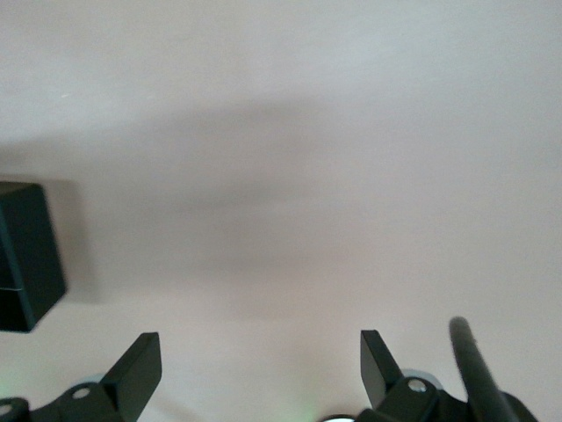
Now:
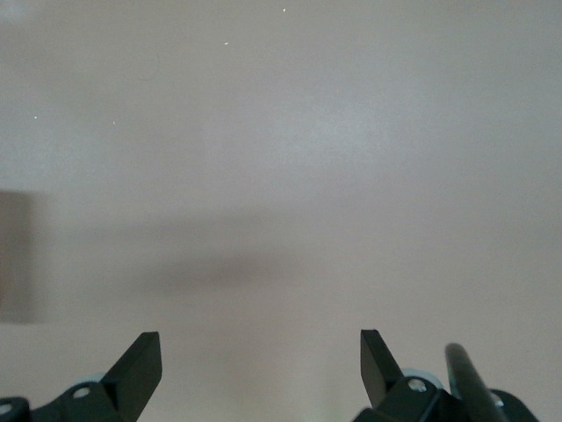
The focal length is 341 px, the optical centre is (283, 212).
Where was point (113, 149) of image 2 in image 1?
[155, 129]
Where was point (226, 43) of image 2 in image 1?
out of view
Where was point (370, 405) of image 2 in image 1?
on the gripper
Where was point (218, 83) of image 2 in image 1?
[271, 41]
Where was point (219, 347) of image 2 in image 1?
[282, 328]
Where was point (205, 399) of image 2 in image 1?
[271, 372]
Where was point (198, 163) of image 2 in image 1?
[251, 142]
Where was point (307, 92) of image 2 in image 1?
[386, 45]
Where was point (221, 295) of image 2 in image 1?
[283, 280]
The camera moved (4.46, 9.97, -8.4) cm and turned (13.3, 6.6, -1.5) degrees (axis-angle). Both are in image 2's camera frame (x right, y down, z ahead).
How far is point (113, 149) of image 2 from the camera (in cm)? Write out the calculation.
Match in image 1: (155, 129)
Lens distortion: small
Without the rotation = (155, 129) rotated by (-13.3, -6.6, 1.5) degrees = (114, 204)
Shift in y = 204 - 149 = 55 px
Pixels from centre = 204 - 212 = -8 px
Depth = (focal length * move down - pixels from centre * move ahead) / shift = (341 * 9.97 - (-8) * (-8.4)) / 55 = (3399.77 - 67.2) / 55 = 3332.57 / 55 = 60.6 cm
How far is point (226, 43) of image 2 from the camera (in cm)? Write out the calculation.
Match in image 1: out of view, so can't triangulate
Depth by eye: about 58.2 cm
